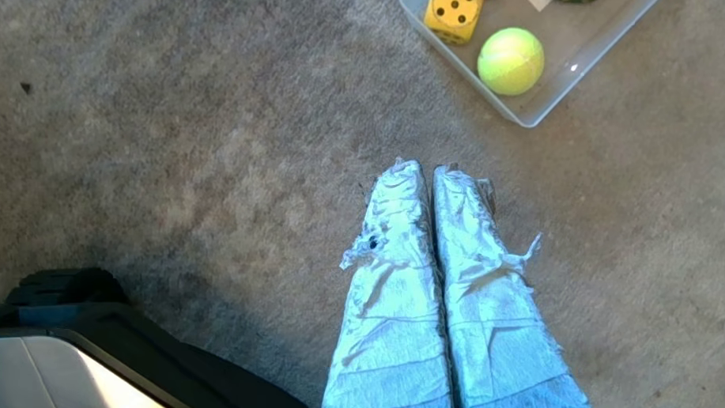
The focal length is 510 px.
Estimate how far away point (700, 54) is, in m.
0.544
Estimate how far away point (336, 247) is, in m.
0.567
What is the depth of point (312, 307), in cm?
57.2
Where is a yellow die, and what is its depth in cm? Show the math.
Pixel: (457, 0)
Edges: (428, 3), (478, 19)
Apparent size = √((478 - 428)² + (19 - 3)²) = 52 px
True size ≈ 5.1 cm
Distance from the camera = focal length × true size / apparent size = 510 × 5.1 / 52 = 50.0 cm
